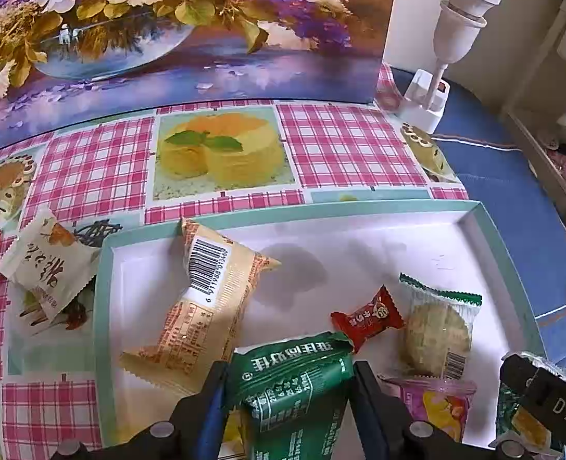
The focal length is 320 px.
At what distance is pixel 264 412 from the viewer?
86 mm

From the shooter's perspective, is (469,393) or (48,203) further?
(48,203)

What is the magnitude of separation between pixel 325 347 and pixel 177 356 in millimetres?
75

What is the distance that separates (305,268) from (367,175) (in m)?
0.115

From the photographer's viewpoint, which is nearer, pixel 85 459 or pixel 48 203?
pixel 85 459

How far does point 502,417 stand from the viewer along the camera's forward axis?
128 mm

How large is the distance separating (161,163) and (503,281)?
1.005 feet

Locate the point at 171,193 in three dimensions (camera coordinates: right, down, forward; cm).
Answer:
(-8.8, -3.1, 24.4)

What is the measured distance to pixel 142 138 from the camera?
27.9 centimetres

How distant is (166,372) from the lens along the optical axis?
13.2cm

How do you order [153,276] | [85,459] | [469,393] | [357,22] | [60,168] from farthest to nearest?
[357,22] → [60,168] → [153,276] → [469,393] → [85,459]

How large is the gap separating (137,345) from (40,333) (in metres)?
0.082

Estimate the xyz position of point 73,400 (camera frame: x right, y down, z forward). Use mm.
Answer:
(-135, 101, 149)

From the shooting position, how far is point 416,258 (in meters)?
0.234

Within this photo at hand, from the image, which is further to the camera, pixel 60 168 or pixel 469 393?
pixel 60 168

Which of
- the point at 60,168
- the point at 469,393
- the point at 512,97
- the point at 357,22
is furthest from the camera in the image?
the point at 512,97

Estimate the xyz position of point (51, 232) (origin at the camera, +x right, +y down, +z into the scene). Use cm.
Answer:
(-17.2, -0.6, 19.4)

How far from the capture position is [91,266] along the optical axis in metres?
0.191

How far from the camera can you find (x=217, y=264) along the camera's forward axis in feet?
0.548

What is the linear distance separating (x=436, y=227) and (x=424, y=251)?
0.107ft

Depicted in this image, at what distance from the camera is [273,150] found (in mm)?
282

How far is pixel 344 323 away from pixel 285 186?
0.120 meters

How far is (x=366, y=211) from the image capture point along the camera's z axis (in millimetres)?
231
